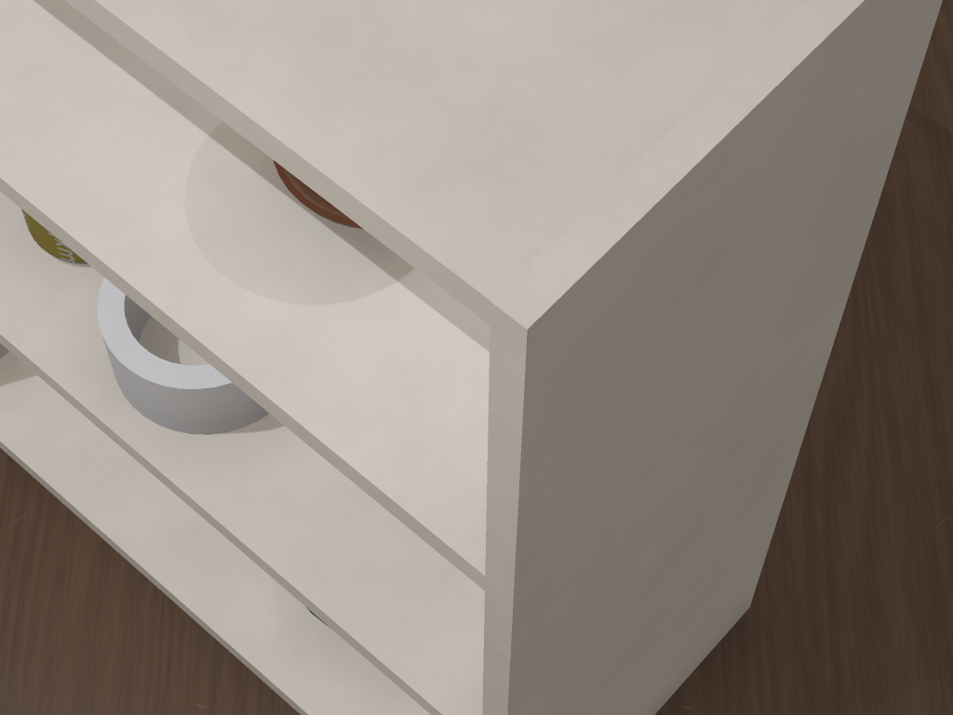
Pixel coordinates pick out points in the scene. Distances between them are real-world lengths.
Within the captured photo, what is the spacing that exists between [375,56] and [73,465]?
2.172 feet

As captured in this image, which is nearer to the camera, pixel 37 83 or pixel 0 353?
pixel 37 83

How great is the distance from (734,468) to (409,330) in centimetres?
19.5

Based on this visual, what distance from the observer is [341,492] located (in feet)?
3.281

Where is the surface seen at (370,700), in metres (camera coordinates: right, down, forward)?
(-0.062, 0.201, 1.156)

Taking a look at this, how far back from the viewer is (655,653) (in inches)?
41.33

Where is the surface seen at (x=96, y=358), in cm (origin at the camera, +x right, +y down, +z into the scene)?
(-20.0, 0.1, 103.8)

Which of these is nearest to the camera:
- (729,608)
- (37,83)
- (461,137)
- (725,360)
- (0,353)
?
(461,137)

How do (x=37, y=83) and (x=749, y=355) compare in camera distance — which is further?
(x=37, y=83)

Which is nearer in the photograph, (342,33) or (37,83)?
(342,33)

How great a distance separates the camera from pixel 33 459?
1234 millimetres

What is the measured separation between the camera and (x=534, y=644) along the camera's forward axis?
82.4cm

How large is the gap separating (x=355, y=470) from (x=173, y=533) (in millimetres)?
454

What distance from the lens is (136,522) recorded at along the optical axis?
3.979ft

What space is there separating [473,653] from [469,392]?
0.670ft

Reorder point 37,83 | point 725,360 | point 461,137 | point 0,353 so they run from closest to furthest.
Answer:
point 461,137 → point 725,360 → point 37,83 → point 0,353

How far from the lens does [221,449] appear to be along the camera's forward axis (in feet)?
3.320

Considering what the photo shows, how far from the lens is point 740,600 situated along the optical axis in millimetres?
1159

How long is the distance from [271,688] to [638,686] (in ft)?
0.770

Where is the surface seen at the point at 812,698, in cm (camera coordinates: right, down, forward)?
(19.9, 20.2, 117.3)

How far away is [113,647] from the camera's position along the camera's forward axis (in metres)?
1.187

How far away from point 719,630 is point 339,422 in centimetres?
44.7

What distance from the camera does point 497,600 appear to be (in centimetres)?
76.7
